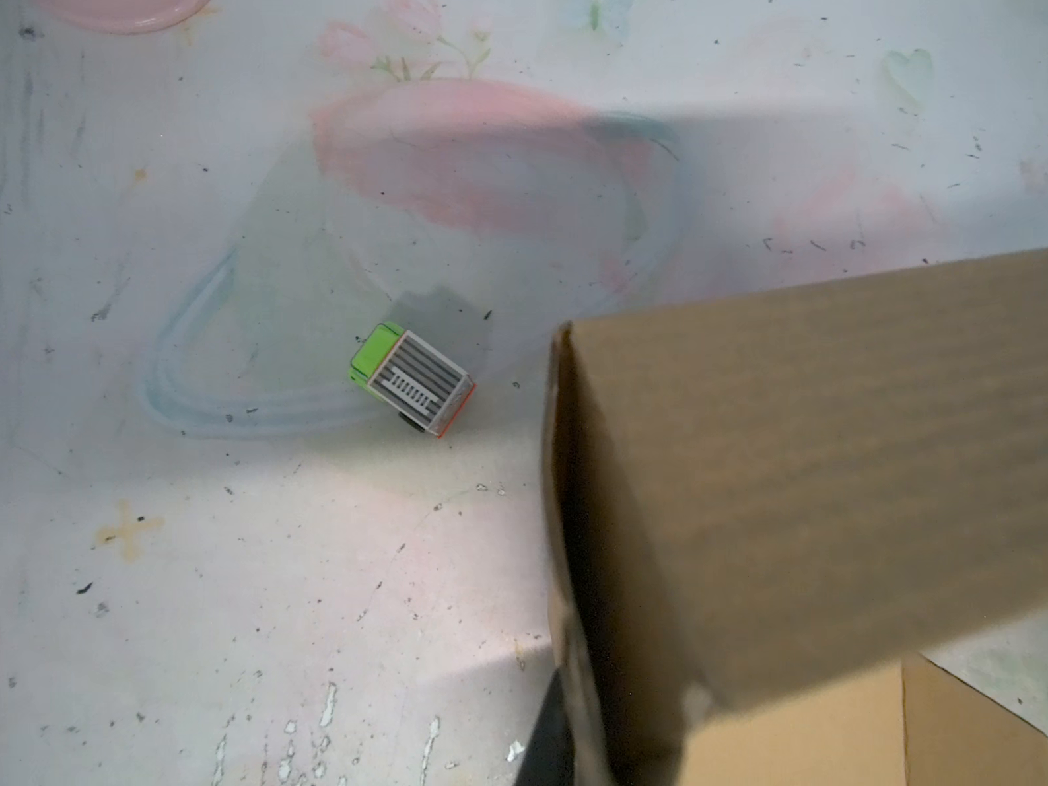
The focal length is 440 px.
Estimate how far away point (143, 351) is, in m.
0.19
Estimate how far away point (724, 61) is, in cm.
25.4
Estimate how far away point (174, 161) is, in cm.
20.2
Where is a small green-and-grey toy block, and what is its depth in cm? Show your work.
Location: (412, 378)
Edges: (391, 405), (432, 348)
Size in the image = sqrt((432 - 391)^2 + (405 - 348)^2) = 70 px
Actual size: about 2.6 cm
Depth = focal length * actual size / size in the image = 440 * 2.6 / 70 = 16.3 cm
